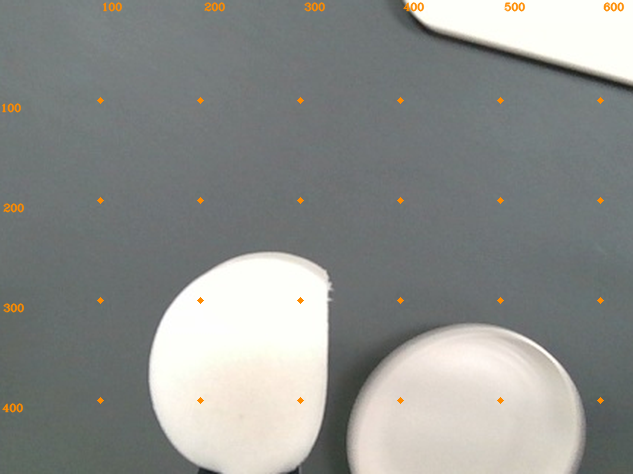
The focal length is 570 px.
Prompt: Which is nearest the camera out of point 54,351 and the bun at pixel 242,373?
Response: bun at pixel 242,373

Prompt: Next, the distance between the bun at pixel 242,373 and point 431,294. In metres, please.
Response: 0.359

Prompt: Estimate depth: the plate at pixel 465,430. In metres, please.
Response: 0.496

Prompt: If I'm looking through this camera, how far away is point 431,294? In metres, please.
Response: 0.485

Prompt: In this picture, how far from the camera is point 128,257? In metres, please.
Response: 0.450

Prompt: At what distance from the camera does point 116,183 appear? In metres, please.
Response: 0.441

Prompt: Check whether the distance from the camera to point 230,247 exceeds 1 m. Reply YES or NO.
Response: NO

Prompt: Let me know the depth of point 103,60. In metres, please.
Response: 0.429

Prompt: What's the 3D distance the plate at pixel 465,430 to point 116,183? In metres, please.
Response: 0.362

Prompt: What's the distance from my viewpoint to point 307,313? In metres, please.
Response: 0.158

